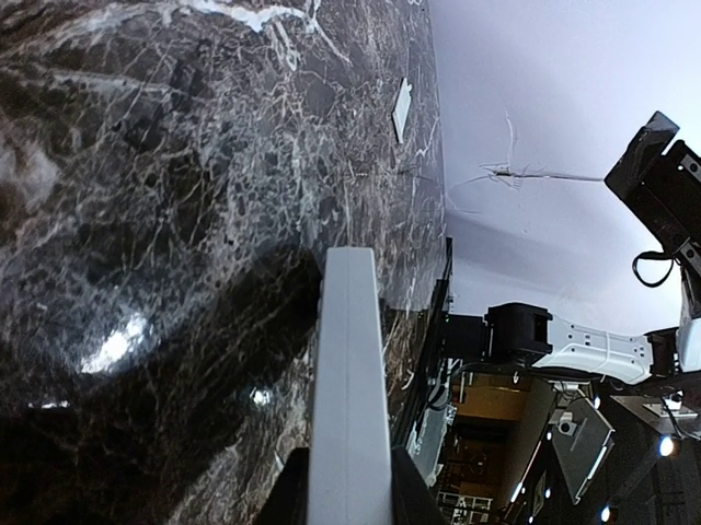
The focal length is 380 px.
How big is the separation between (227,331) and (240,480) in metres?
0.054

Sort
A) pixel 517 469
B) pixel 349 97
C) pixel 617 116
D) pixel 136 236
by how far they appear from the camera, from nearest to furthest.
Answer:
pixel 136 236, pixel 349 97, pixel 617 116, pixel 517 469

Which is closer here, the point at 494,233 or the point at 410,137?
the point at 410,137

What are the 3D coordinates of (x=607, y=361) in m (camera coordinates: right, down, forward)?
(0.357, 0.131, 0.407)

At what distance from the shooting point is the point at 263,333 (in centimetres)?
12.2

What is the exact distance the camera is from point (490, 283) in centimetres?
68.6

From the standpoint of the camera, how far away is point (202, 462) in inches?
3.65

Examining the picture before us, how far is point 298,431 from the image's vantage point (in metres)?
0.149

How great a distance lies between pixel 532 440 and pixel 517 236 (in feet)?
14.914

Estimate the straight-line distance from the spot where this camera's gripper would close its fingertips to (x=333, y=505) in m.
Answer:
0.025

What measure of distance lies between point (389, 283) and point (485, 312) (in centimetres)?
52.2

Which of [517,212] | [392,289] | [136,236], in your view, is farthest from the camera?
[517,212]

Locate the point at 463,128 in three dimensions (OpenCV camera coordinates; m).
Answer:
(0.198, -0.219, 0.560)

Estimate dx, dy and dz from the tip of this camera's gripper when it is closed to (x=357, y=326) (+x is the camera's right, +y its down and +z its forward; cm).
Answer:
(0.2, -3.5, 2.2)

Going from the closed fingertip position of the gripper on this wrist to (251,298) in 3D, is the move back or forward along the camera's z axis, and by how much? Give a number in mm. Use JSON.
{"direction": "forward", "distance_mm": 23}

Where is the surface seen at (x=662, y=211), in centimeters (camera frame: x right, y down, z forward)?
(21.1, -3.4, 18.3)

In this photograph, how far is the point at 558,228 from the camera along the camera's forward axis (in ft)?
1.914

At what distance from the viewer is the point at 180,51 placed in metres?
0.077

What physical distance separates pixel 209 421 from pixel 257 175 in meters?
0.076

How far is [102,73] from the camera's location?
0.191 ft

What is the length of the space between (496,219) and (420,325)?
31.8cm

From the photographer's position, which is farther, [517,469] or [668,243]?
[517,469]

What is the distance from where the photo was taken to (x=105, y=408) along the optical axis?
65 mm

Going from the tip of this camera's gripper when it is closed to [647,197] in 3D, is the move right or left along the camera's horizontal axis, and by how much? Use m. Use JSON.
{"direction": "right", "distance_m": 0.202}

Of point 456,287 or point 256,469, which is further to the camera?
point 456,287

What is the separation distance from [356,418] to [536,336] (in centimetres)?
41.9

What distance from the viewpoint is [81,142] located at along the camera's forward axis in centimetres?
5.7
